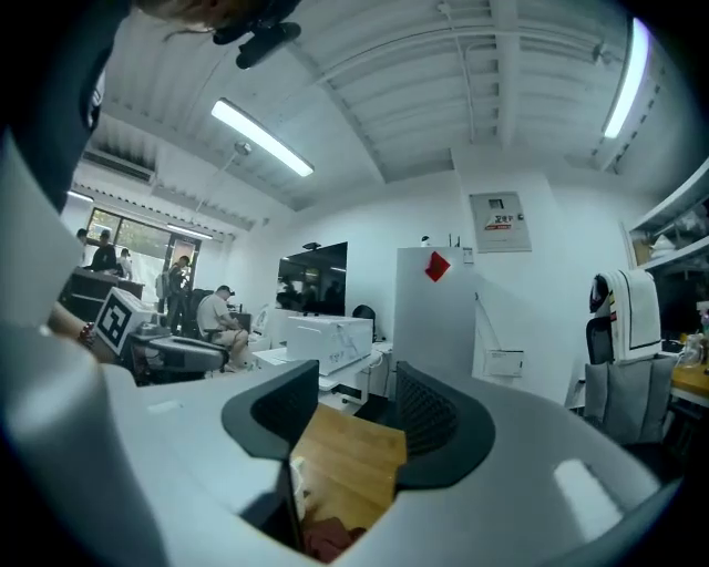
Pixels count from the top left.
Operator: the camera and point (278,286) less than 5 m apart? Format: JSON
Robot: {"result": true}
Operator: distance from camera to point (433,142)? Give it in metres. Format: JSON
Robot: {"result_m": 1.46}
Operator: How much further from the lens than point (429,194) is point (365,192)? Give it in metres. Format: JSON
Robot: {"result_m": 0.47}
Operator: What's the camera depth reading for point (351,171)? Give it in metres. Format: JSON
Robot: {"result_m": 2.02}
Operator: camera to point (356,230) distance pls
Give it in metres. Format: JSON
Robot: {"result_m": 2.05}
Operator: Determine whether point (474,217) is positioned at a distance of less than 3.1 m from the camera. Format: JSON
Robot: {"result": true}
Operator: Taking depth into account, what's the distance between point (356,230) and point (474,217)? Give it in metres. Format: JSON
Robot: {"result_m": 1.33}
